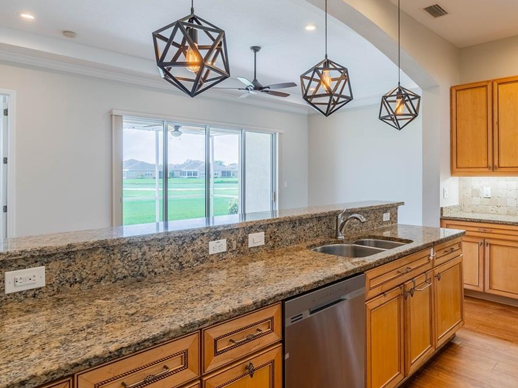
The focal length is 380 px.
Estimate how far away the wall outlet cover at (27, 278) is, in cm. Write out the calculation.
Edges: (4, 283), (45, 276)
Real size ≈ 16.0 cm
Size in the image = √((45 - 4)² + (283 - 276)²) = 42 px
Depth = focal length · real size / size in the image = 380 · 16.0 / 42 = 144.8 cm
